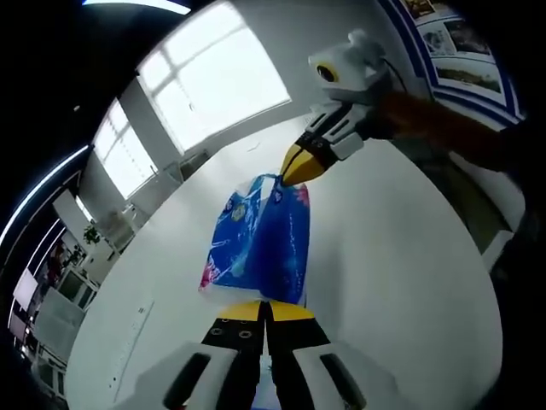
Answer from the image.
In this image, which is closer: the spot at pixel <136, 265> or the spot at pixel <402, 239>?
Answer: The spot at pixel <402, 239>
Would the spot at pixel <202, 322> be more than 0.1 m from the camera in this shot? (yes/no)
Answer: Yes
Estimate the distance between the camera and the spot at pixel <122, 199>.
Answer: 3.26 m
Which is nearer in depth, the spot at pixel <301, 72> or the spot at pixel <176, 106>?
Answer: The spot at pixel <301, 72>
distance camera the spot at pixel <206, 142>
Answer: 2.21 m
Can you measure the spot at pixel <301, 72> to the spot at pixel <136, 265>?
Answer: 2.11 m
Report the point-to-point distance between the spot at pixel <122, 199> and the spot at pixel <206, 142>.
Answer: 2.95 m
